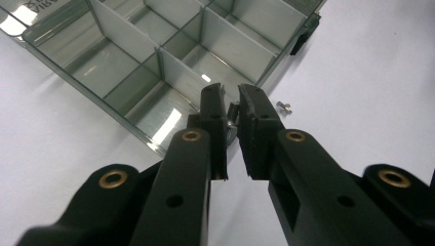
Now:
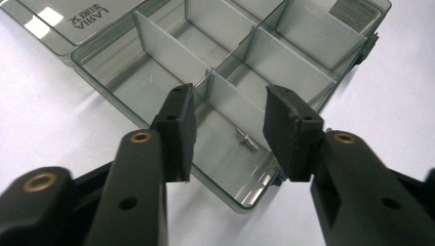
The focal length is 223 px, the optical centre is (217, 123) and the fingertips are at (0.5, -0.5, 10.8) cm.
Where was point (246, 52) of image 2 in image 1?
[200, 33]
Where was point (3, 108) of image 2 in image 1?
out of view
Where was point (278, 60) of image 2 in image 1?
[227, 38]
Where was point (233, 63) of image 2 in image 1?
[185, 42]
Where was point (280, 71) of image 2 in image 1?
[230, 48]
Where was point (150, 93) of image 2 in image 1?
[110, 75]
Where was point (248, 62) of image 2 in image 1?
[204, 42]
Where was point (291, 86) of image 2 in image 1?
[243, 63]
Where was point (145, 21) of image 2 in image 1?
[99, 5]
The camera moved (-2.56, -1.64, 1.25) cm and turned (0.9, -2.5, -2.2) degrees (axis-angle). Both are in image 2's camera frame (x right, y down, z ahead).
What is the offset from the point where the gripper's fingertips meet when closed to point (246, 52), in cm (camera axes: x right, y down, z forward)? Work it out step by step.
Match in image 1: (200, 33)
Lens distortion: small
Without the rotation = (200, 33) rotated by (-0.9, 2.5, 2.2) degrees = (213, 37)
Parallax in x = 213 − 246 = -33 px
Pixels from centre = 213 − 217 = -4 px
Depth = (focal length × move right − pixels from centre × move ahead) ÷ parallax = (223 × (-2.56) − (-4) × 1.25) ÷ (-33) = (-570.88 − (-5)) ÷ (-33) = -565.88 ÷ (-33) = 17.1 cm
Right of the camera = (x − centre x) × depth ÷ focal length = (246 − 217) × 17.1 ÷ 223 = 2.2 cm
Down from the camera = (y − centre y) × depth ÷ focal length = (52 − 123) × 17.1 ÷ 223 = -5.4 cm
From the fingertips = (right, down, depth) − fingertips = (2.2, -5.4, 17.1) − (0.5, -0.5, 10.8) = (1.7, -4.9, 6.3) cm
Between the fingers? no
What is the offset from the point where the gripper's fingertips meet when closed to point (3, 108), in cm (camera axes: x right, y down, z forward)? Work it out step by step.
Match in image 1: out of view, so can't triangulate
Depth ≈ 14.9 cm
Right of the camera = (x − centre x) × depth ÷ focal length = (3 − 217) × 14.9 ÷ 223 = -14.3 cm
Down from the camera = (y − centre y) × depth ÷ focal length = (108 − 123) × 14.9 ÷ 223 = -1.0 cm
From the fingertips = (right, down, depth) − fingertips = (-14.3, -1.0, 14.9) − (0.5, -0.5, 10.8) = (-14.8, -0.5, 4.1) cm
Between the fingers? no
